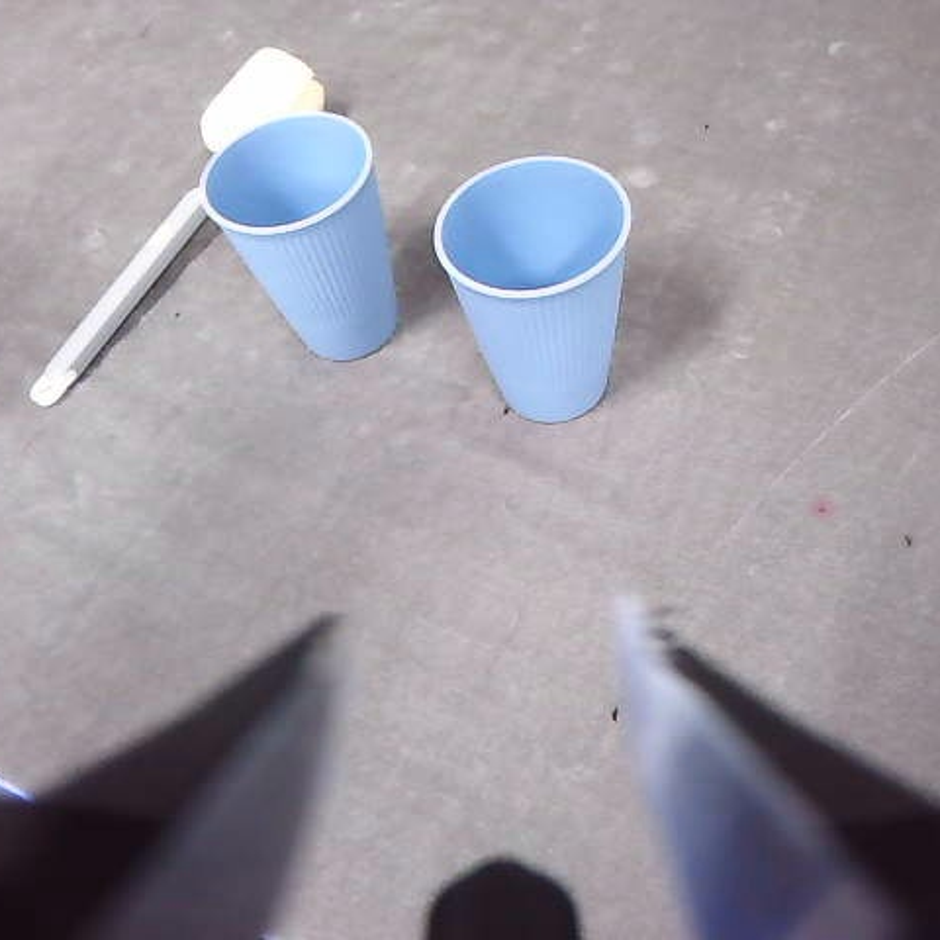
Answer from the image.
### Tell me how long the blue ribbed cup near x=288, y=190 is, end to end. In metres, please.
0.117 meters

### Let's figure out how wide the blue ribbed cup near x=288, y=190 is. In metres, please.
0.070 meters

